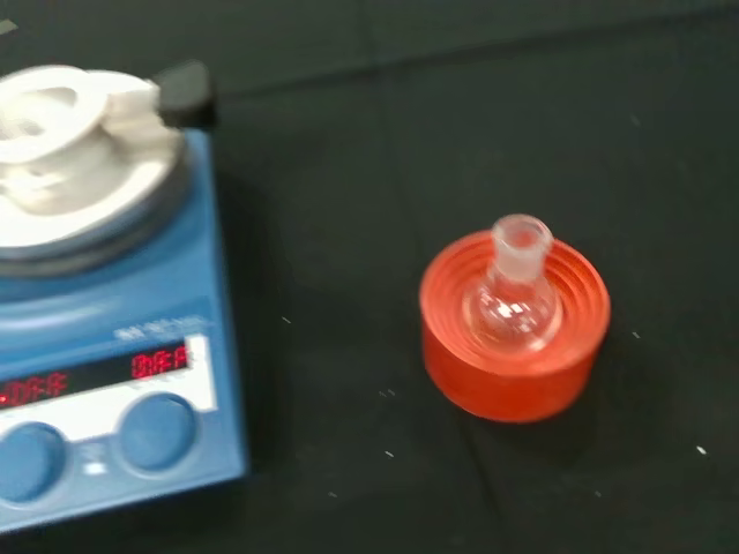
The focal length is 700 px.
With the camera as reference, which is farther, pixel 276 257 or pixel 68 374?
pixel 276 257

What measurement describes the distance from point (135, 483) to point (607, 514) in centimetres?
22.5

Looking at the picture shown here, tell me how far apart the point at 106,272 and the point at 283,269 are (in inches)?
4.25

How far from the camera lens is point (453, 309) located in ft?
1.220

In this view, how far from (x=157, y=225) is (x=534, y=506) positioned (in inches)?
9.95

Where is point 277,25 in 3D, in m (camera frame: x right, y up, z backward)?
(-0.084, 0.223, -0.627)

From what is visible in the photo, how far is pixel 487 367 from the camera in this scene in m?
0.344

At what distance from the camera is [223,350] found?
369 millimetres

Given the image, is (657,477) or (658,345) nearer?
(657,477)

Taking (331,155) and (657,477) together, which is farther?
(331,155)

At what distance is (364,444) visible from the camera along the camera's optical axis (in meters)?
0.372

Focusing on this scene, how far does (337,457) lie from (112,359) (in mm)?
127

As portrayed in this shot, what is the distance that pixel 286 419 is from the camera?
0.385m

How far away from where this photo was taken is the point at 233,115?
554 mm

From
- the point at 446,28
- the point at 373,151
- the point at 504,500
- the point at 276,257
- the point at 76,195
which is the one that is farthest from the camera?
the point at 446,28

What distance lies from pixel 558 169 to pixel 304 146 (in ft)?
0.604

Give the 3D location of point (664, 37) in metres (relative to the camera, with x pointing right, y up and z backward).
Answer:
(0.233, 0.193, -0.569)

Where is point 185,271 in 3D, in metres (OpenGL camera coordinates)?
(-0.104, 0.004, -0.391)

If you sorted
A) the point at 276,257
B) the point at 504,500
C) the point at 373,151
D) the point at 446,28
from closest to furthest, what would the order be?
the point at 504,500 → the point at 276,257 → the point at 373,151 → the point at 446,28

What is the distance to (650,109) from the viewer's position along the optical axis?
0.518 metres

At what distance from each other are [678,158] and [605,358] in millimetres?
175

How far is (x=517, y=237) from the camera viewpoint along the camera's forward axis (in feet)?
1.138

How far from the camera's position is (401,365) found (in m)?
0.400
